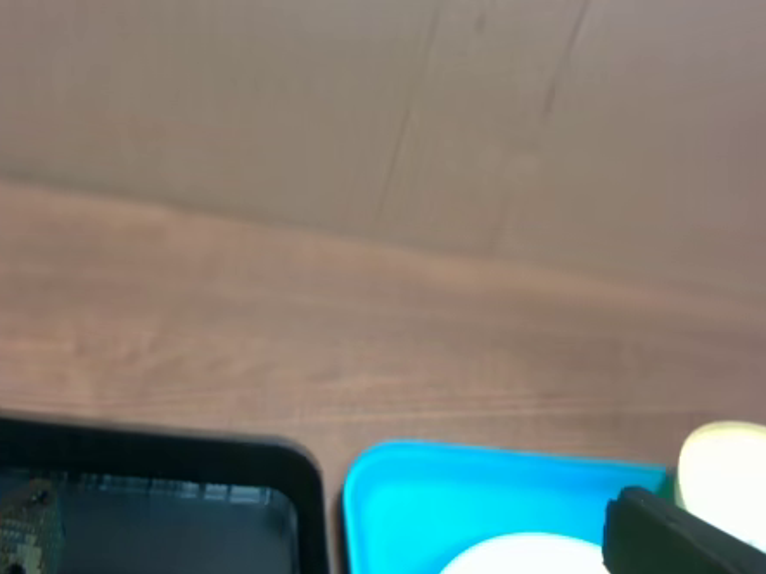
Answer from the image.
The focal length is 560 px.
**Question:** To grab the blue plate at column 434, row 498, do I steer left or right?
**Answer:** right

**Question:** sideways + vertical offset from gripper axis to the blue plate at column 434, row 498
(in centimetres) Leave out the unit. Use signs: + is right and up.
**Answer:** (6.0, -17.6)

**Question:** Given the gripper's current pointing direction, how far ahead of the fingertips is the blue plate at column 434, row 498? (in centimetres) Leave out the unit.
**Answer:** 18.2

